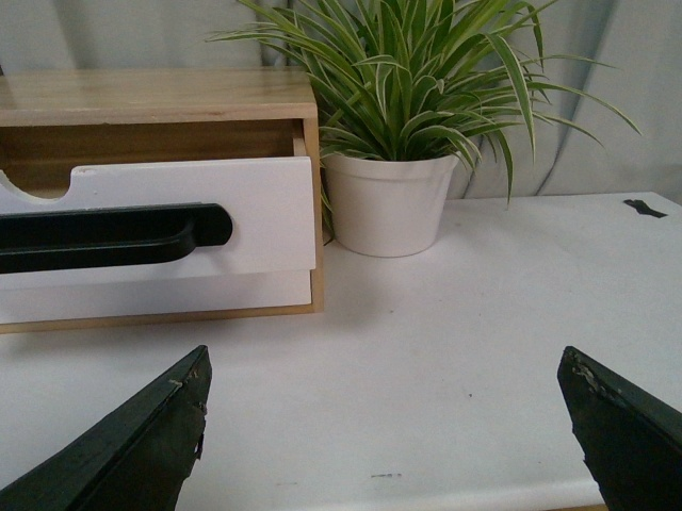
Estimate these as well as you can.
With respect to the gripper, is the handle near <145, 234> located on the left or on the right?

Left, as far as I can tell.

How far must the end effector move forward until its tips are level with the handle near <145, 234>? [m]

The handle near <145, 234>: 0.157 metres.

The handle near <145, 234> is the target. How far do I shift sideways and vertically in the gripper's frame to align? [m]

Go 0.129 metres to the left and 0.047 metres down.

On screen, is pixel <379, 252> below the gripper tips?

No.

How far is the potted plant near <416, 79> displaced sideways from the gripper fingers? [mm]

That's 67 millimetres to the right.

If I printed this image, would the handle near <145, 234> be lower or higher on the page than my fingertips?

The handle near <145, 234> is higher in the image.

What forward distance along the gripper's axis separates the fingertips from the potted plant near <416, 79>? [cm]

Estimated 38.9 centimetres.

